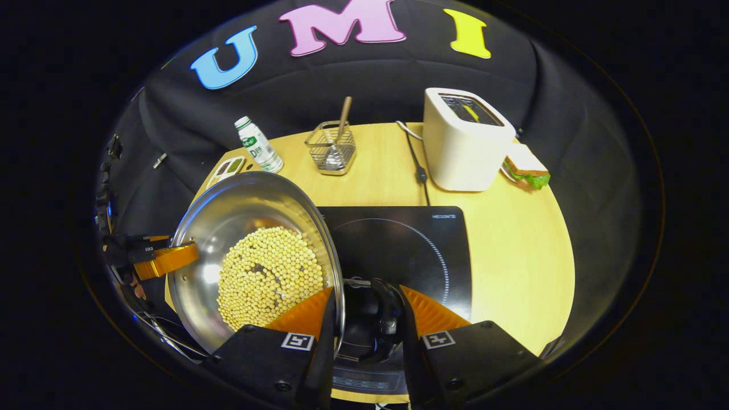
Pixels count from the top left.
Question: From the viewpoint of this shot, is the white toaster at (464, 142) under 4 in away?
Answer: no

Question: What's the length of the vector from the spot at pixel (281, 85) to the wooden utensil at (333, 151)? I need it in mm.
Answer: approximately 446 mm

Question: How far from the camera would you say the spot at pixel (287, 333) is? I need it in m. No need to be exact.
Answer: approximately 0.06 m

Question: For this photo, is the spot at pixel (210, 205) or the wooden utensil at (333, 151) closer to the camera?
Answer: the spot at pixel (210, 205)

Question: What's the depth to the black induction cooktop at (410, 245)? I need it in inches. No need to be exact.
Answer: approximately 9 in

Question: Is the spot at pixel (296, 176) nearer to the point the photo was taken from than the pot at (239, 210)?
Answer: no

